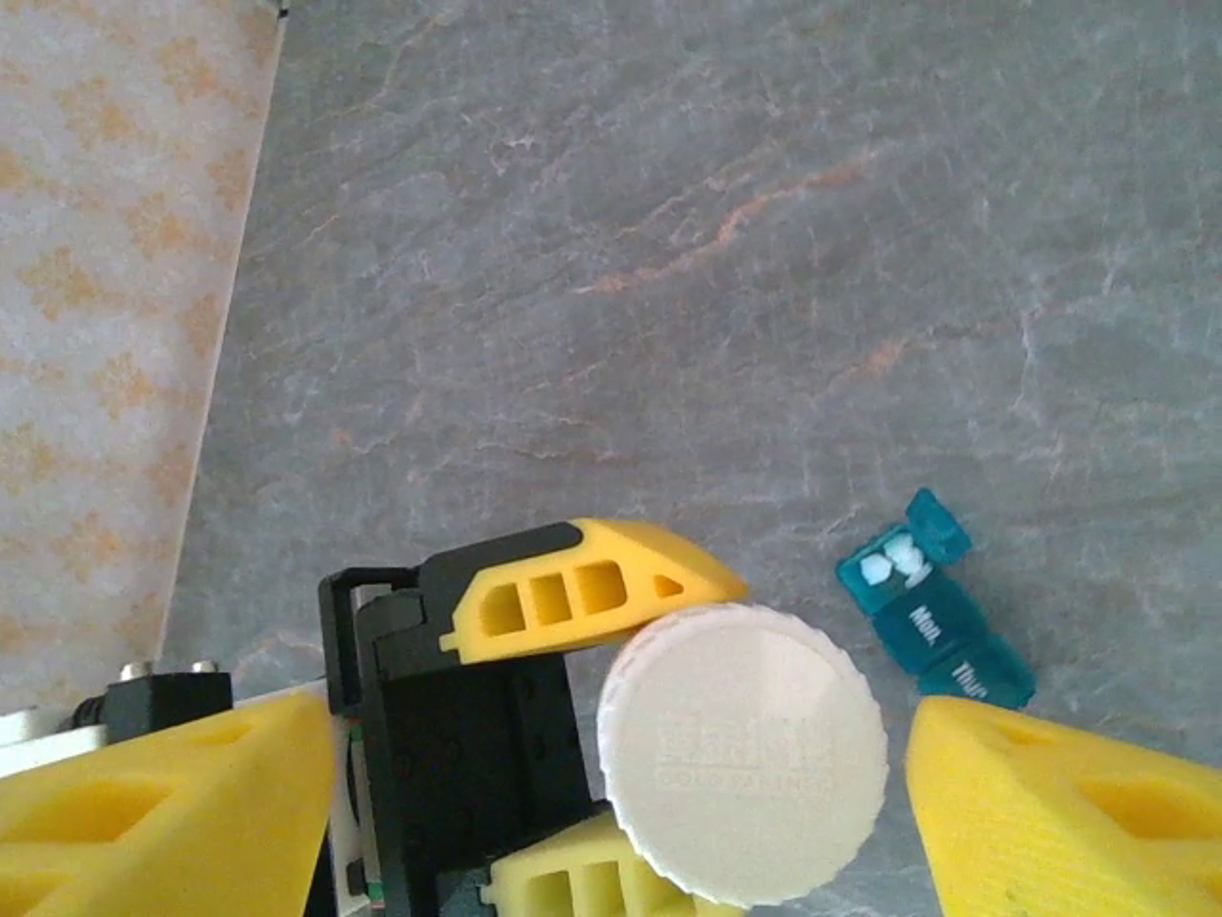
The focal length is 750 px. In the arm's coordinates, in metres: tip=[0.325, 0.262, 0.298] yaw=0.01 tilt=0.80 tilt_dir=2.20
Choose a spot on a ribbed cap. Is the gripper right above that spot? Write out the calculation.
Ribbed cap: pixel (741, 751)
Going straight down, the gripper lands at: (669, 716)
Error right in the image: about 0.009 m
Error up in the image: about -0.005 m
Image right, in the arm's axes = (cos(yaw), sin(yaw)) = (cos(0.01), sin(0.01)) = (1.000, 0.010)
Image up, in the arm's axes = (-sin(yaw), cos(yaw)) = (-0.010, 1.000)
Move = error right * image right + error up * image up = 0.009 * (1.000, 0.010) + (-0.005) * (-0.010, 1.000) = (0.009, -0.005) m
New position = tip + move = (0.325, 0.262) + (0.009, -0.005) = (0.334, 0.257) m
Length of the move = sqrt(0.009^2 + (-0.005)^2) = 0.010 m
Lined up (within 0.02 m)? 0.010 < 0.02, so yes
